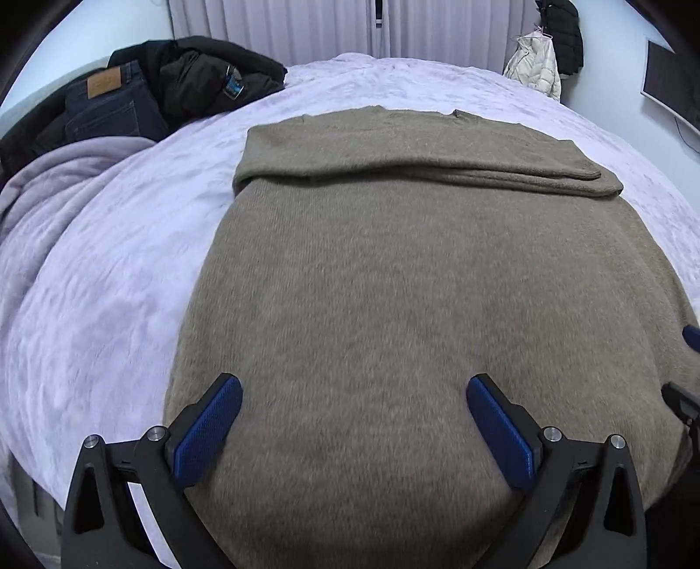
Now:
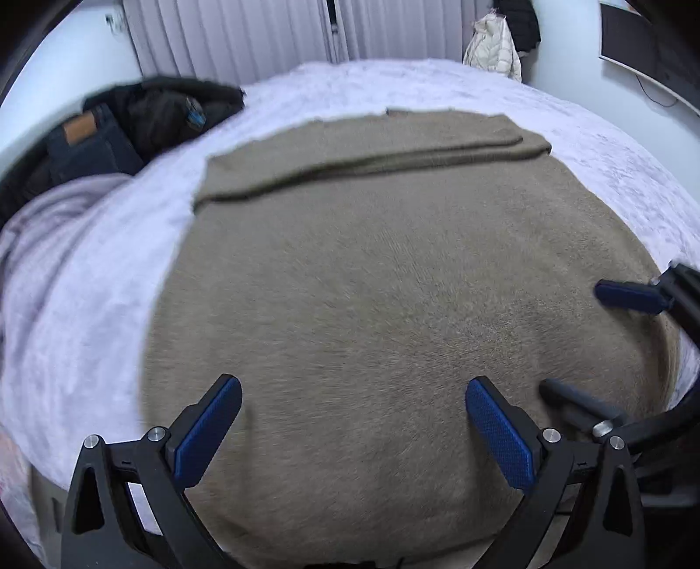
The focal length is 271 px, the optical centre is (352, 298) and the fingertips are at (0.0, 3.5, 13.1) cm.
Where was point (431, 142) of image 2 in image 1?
[519, 160]
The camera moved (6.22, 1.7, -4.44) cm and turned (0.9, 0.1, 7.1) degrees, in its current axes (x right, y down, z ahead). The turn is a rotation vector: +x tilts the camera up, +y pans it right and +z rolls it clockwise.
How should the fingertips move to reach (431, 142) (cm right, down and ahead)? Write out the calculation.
Same point in image 1: (519, 160)
Lens distortion: too large to triangulate
Depth by eye ≈ 24.7 cm
Right of the camera ≈ 8.5 cm
Down from the camera ≈ -16.7 cm
Offset = (right, down, depth) − fingertips = (8.5, -16.7, 24.7) − (0.0, 3.5, 13.1) = (8.5, -20.2, 11.6) cm
Would the fingertips close on that exact spot? no
